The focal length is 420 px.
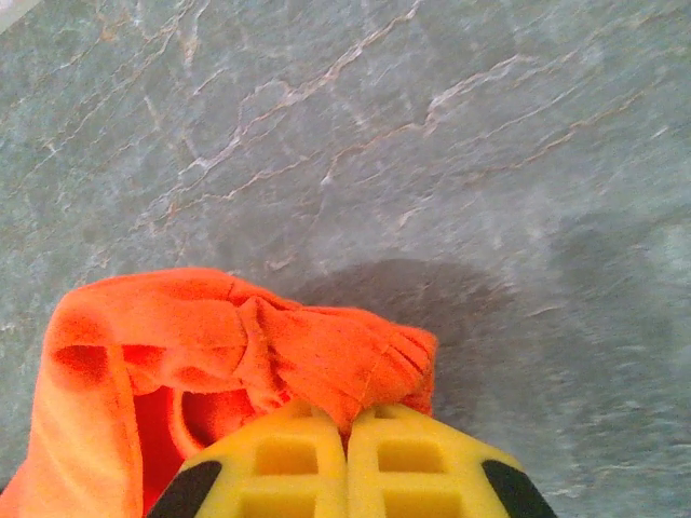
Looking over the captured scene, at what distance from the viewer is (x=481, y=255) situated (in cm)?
14.4

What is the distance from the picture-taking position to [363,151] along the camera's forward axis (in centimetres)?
16.6

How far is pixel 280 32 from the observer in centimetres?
18.5

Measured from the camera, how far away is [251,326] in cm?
8.7

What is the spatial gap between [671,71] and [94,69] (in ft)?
0.940

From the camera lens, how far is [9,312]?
1.012 feet

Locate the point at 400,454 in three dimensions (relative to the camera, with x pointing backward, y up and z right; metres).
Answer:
(-0.071, -0.034, 0.009)

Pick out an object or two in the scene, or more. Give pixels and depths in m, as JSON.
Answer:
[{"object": "loose orange shorts", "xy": [259, 345], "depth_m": 0.086}]

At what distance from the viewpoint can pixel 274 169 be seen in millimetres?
187

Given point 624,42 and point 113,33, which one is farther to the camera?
point 113,33

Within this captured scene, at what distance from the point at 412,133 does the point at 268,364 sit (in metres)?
0.105

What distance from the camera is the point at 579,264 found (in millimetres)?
130

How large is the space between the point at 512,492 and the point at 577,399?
0.090 metres

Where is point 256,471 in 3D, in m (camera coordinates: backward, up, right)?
(-0.065, -0.033, -0.014)

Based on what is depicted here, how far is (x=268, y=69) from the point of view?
188mm

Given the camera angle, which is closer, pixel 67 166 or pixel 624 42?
pixel 624 42

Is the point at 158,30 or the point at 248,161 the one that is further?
the point at 158,30

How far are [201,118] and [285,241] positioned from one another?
81 millimetres
